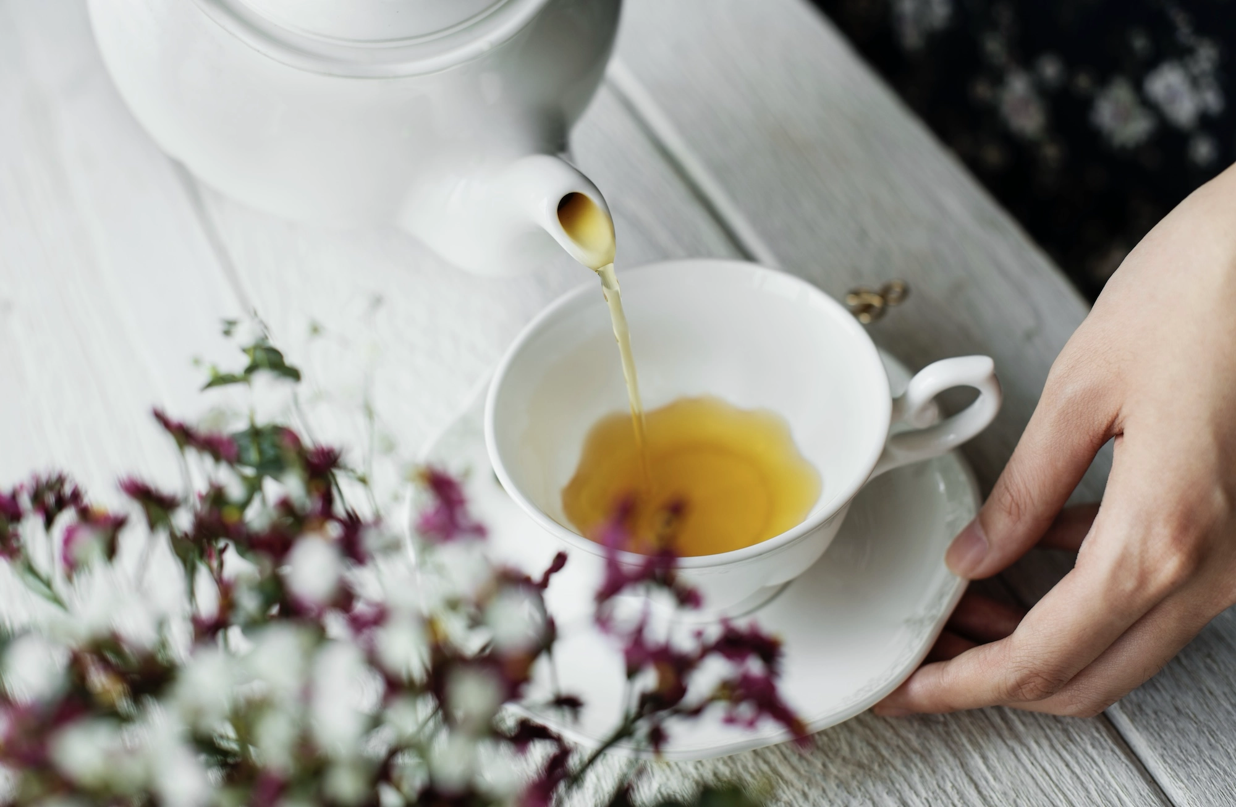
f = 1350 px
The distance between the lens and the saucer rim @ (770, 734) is 31.5 cm.
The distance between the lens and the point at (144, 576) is 37.2 cm.
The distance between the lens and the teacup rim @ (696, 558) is 30.4 cm.
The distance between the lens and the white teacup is 39.2 cm.
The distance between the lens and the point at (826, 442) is 37.6 cm.
